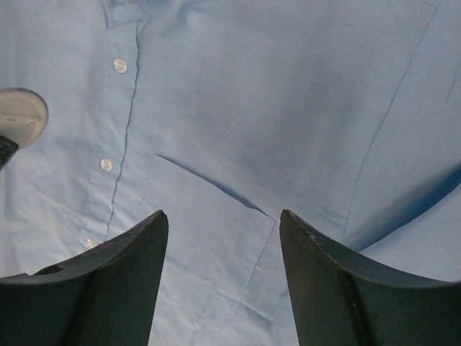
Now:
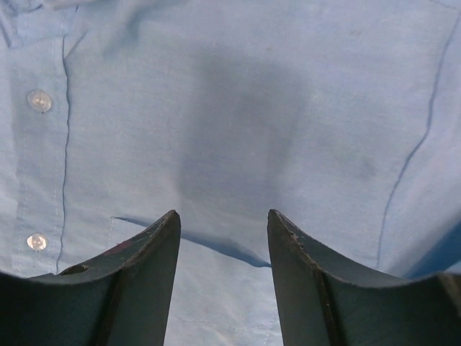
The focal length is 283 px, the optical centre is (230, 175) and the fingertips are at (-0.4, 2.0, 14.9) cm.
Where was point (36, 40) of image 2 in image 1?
[122, 23]
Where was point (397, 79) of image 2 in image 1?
[374, 63]
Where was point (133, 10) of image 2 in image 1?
[182, 4]
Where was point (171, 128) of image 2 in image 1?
[199, 91]
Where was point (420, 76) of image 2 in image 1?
[395, 61]
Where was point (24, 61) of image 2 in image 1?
[114, 37]
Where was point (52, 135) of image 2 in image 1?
[125, 90]
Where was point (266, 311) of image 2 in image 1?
[253, 247]
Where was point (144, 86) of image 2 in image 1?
[186, 58]
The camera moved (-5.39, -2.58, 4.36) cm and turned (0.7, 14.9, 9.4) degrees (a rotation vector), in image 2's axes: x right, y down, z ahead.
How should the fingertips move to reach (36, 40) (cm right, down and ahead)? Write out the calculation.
In image 1: (122, 23)
Lens distortion: small
Corrected for the turn = (122, 23) rotated by (-0.7, -14.9, -9.4) degrees = (-1, 32)
Parallax in x = -1 − 36 = -37 px
Pixels from centre = -1 − 230 = -231 px
Depth = (focal length × move right − pixels from centre × move ahead) ÷ parallax = (283 × (-5.39) − (-231) × 4.36) ÷ (-37) = (-1525.37 − (-1007.16)) ÷ (-37) = -518.21 ÷ (-37) = 14.0 cm
Right of the camera ≈ -9.7 cm
Down from the camera ≈ -6.8 cm
Offset = (right, down, depth) − fingertips = (-9.7, -6.8, 14.0) − (-0.4, 2.0, 14.9) = (-9.3, -8.8, -0.9) cm
Would closing now pinch that exact spot? no
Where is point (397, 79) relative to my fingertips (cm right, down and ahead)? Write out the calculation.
In image 1: (374, 63)
Lens distortion: small
Corrected for the turn = (374, 63) rotated by (-0.7, -14.9, -9.4) degrees = (273, 61)
Parallax in x = 273 − 397 = -124 px
Pixels from centre = 273 − 230 = 43 px
Depth = (focal length × move right − pixels from centre × move ahead) ÷ parallax = (283 × (-5.39) − 43 × 4.36) ÷ (-124) = (-1525.37 − 187.48) ÷ (-124) = -1712.85 ÷ (-124) = 13.8 cm
Right of the camera = (x − centre x) × depth ÷ focal length = (397 − 230) × 13.8 ÷ 283 = 8.1 cm
Down from the camera = (y − centre y) × depth ÷ focal length = (79 − 175) × 13.8 ÷ 283 = -4.7 cm
Offset = (right, down, depth) − fingertips = (8.1, -4.7, 13.8) − (-0.4, 2.0, 14.9) = (8.5, -6.7, -1.1) cm
Would closing now pinch that exact spot? no
